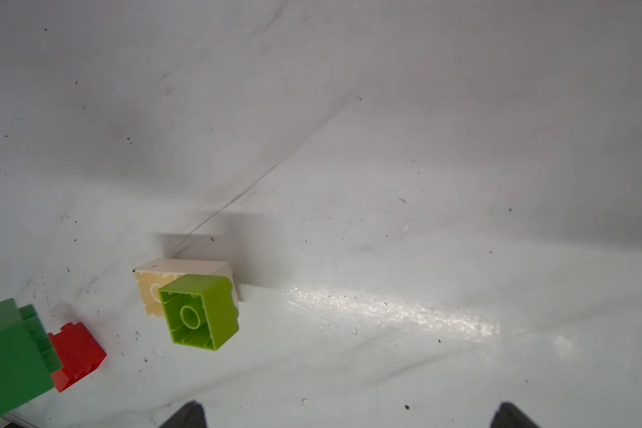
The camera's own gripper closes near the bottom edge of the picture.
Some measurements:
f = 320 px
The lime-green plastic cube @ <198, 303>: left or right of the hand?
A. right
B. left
B
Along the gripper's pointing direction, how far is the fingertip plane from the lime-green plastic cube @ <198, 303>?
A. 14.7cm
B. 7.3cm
B
